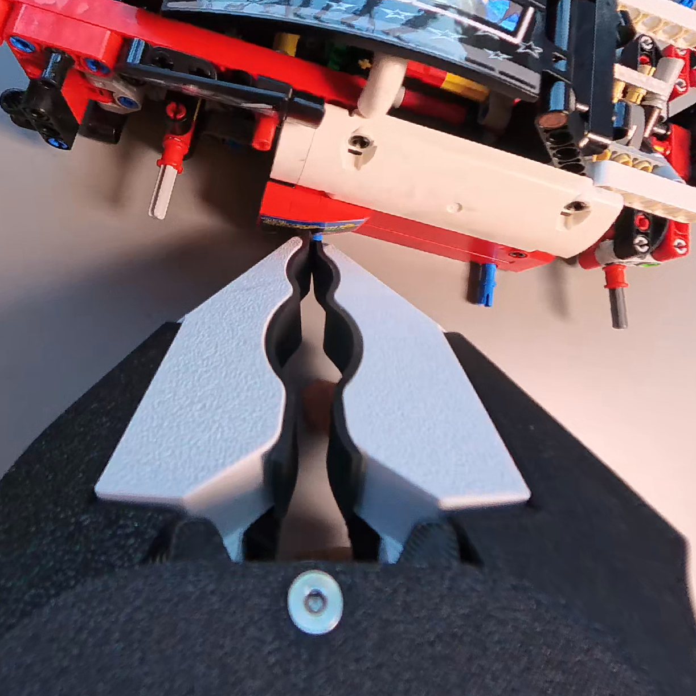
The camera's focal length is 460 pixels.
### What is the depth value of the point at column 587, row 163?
The depth is 12.5 centimetres.

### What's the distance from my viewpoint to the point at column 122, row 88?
The depth is 10.3 centimetres.

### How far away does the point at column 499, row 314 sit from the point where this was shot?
Close to 17.1 centimetres.

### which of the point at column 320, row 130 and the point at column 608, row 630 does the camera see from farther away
The point at column 320, row 130 is the farther one.

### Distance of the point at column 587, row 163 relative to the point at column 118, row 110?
13.5 centimetres or so.

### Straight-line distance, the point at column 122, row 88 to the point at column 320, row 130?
Approximately 5.2 centimetres.

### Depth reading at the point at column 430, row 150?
It's 10.8 centimetres away.

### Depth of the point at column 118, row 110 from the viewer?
About 12.0 centimetres.

